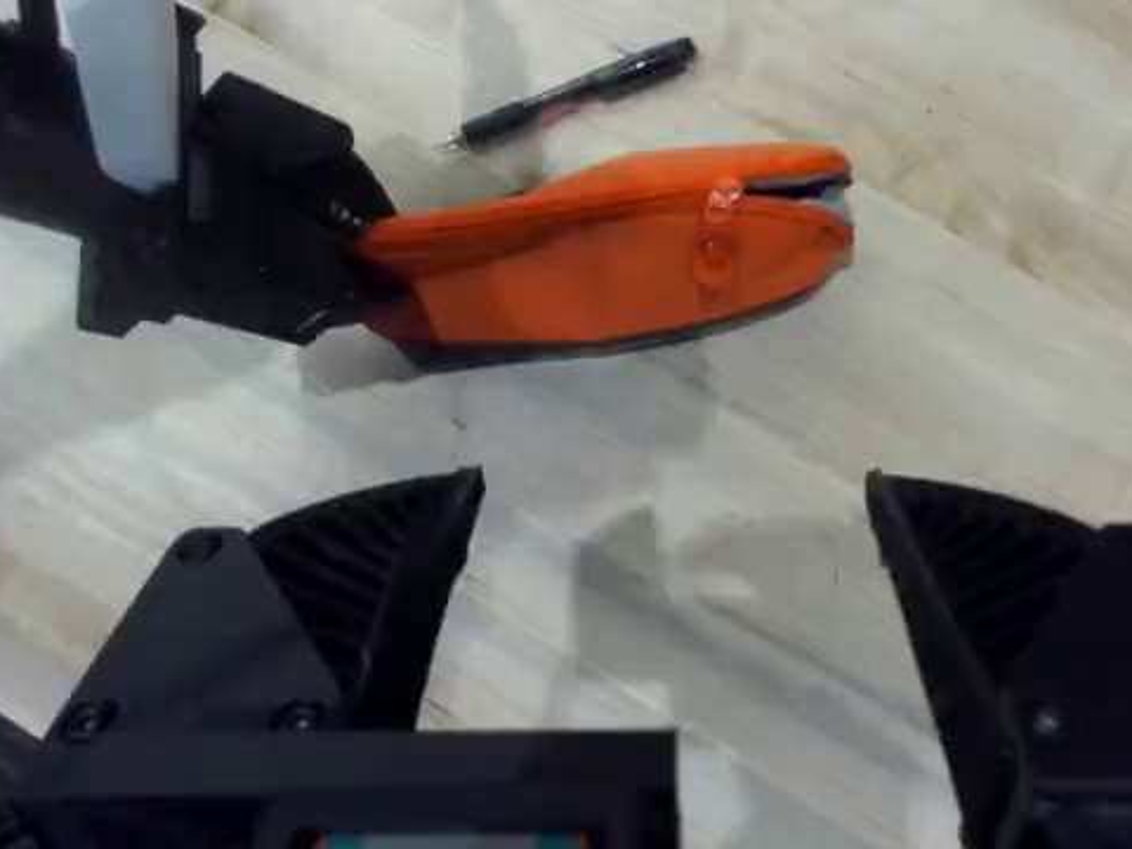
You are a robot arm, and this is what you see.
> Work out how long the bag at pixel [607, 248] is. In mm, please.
roughly 194 millimetres
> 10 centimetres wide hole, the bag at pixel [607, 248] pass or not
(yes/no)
yes
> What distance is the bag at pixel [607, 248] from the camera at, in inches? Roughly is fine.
roughly 14 inches
